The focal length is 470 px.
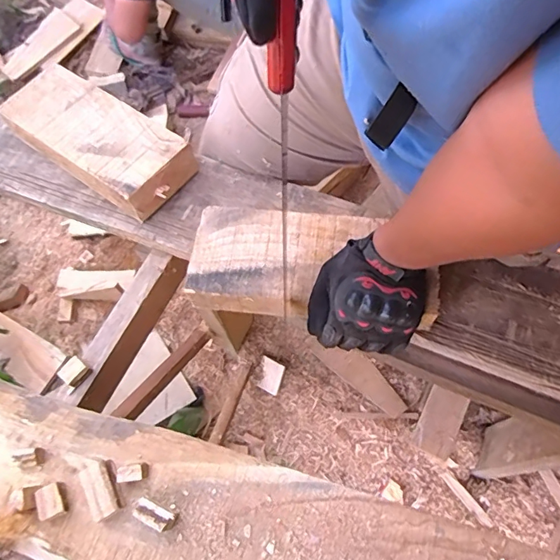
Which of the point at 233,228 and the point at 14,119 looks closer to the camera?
the point at 233,228

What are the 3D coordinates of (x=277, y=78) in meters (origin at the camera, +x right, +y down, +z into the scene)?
(-0.002, -0.135, 0.312)

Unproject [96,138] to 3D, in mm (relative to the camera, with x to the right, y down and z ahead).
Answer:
(-254, -196, 644)

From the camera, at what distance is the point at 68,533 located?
508 millimetres

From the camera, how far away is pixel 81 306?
4.347 ft

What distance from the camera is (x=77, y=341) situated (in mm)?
1322

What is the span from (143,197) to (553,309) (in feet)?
1.763

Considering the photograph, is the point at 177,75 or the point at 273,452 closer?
the point at 273,452

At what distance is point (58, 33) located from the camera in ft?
5.812

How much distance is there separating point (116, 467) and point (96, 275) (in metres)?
0.886

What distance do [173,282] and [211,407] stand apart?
69.9 centimetres

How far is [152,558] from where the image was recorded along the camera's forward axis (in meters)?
0.487

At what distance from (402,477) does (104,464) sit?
0.864 meters

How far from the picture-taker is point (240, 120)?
0.621 metres

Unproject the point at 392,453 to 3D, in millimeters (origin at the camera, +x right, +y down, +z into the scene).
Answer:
(281, 432, 1162)

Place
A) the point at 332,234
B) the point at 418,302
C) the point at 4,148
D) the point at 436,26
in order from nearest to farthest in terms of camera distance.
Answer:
the point at 436,26 → the point at 418,302 → the point at 332,234 → the point at 4,148

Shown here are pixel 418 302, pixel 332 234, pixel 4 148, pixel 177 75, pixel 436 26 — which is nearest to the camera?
pixel 436 26

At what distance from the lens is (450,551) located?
0.466 m

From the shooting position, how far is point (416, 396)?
118.3 centimetres

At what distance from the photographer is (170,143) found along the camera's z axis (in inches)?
24.92

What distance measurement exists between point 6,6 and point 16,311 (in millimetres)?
1373

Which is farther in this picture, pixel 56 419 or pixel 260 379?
pixel 260 379

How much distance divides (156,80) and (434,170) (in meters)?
1.495
